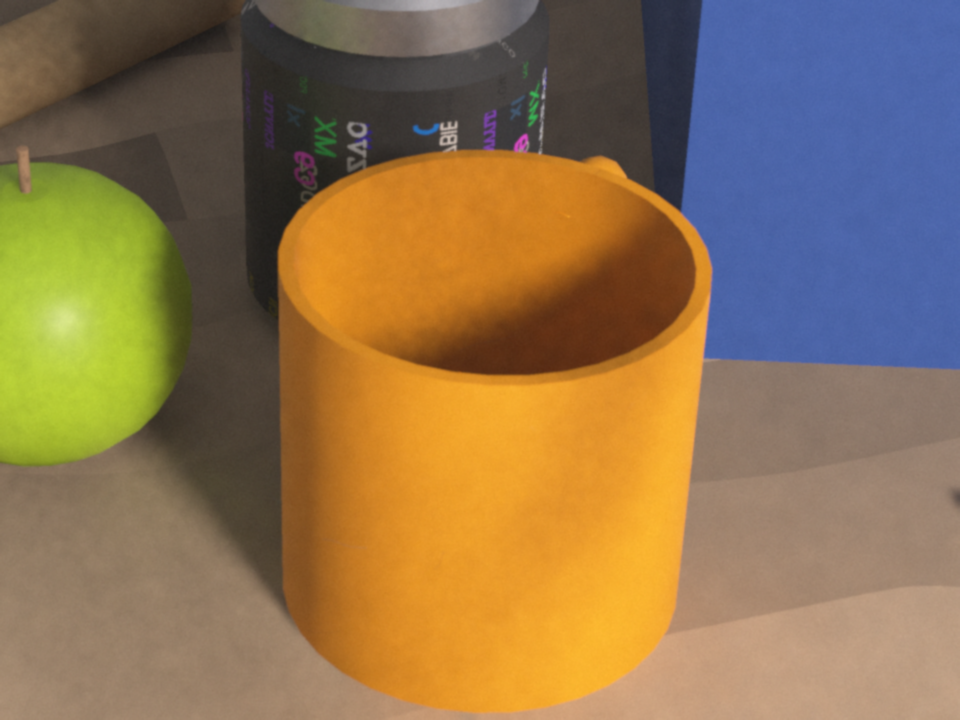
Am I right that the mug at (486, 477) is closer to the camera than the spot at pixel (530, 10), or not? (Y/N)
Y

Which one is more in the foreground, the spot at pixel (365, 369) or the spot at pixel (856, 487)? Tell me briefly.
The spot at pixel (365, 369), I think.

please estimate depth for the spot at pixel (575, 598)
Measure in inches. Roughly is fine. Answer in a sentence.
The camera is 18 inches from the spot at pixel (575, 598).

